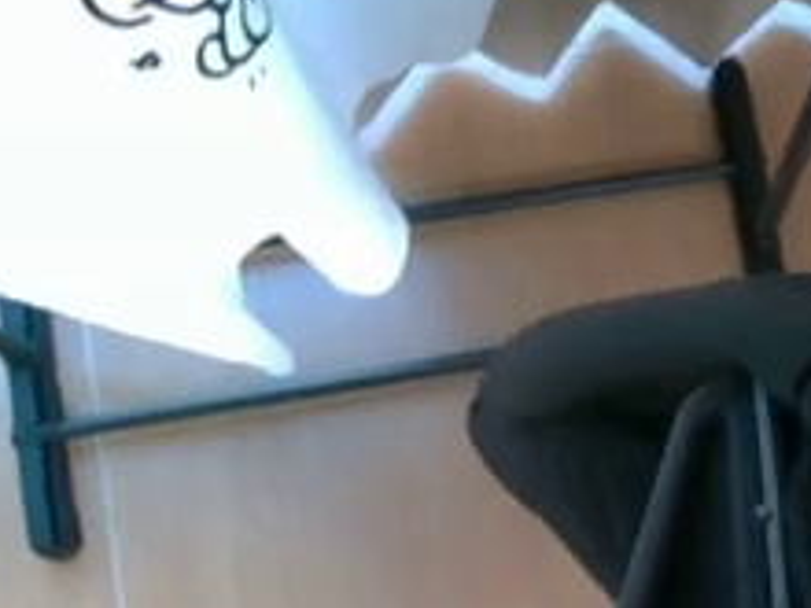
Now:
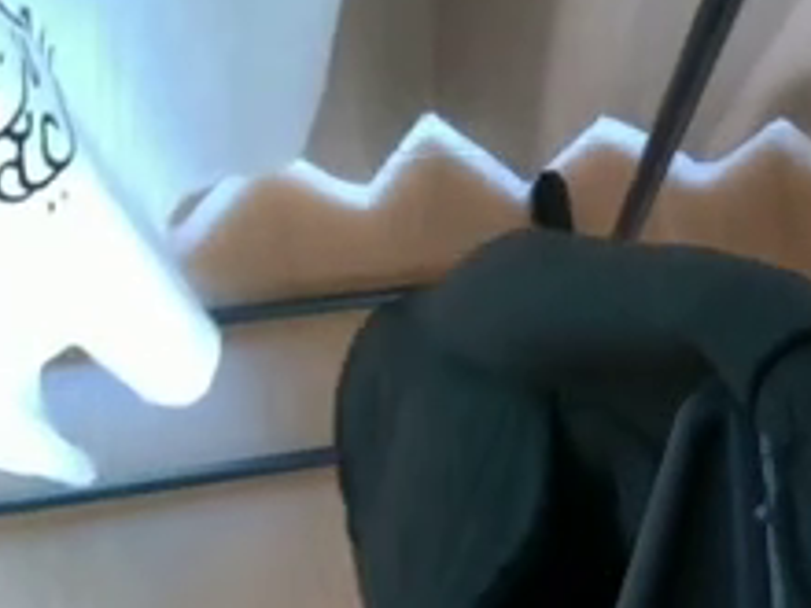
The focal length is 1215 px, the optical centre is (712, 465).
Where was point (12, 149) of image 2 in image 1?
[214, 21]
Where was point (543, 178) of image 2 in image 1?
[722, 65]
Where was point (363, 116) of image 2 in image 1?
[540, 7]
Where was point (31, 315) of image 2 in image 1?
[231, 198]
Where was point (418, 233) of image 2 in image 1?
[597, 126]
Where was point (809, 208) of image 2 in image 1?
out of view
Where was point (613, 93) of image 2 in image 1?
out of view
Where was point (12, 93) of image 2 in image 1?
out of view
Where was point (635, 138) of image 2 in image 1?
out of view
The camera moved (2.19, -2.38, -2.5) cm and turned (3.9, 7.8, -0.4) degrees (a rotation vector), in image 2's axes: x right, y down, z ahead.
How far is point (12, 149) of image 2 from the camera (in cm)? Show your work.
In image 1: (214, 21)
Lens distortion: small
Corrected for the turn = (214, 21) rotated by (-3.9, -7.8, 0.4) degrees = (26, 82)
Shift in y = 82 - 149 = -67 px
Pixels from centre = 82 - 465 = -383 px
Depth = (focal length × move down - pixels from centre × move ahead) / shift = (1215 × (-2.38) - (-383) × (-2.5)) / (-67) = (-2891.7 - 957.5) / (-67) = -3849.2 / (-67) = 57.5 cm
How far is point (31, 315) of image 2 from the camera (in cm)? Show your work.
In image 1: (231, 198)
Lens distortion: small
Corrected for the turn = (231, 198) rotated by (-3.9, -7.8, 0.4) degrees = (37, 265)
Shift in y = 265 - 315 = -50 px
Pixels from centre = 265 - 465 = -200 px
Depth = (focal length × move down - pixels from centre × move ahead) / shift = (1215 × (-2.38) - (-200) × (-2.5)) / (-50) = (-2891.7 - 500) / (-50) = -3391.7 / (-50) = 67.8 cm
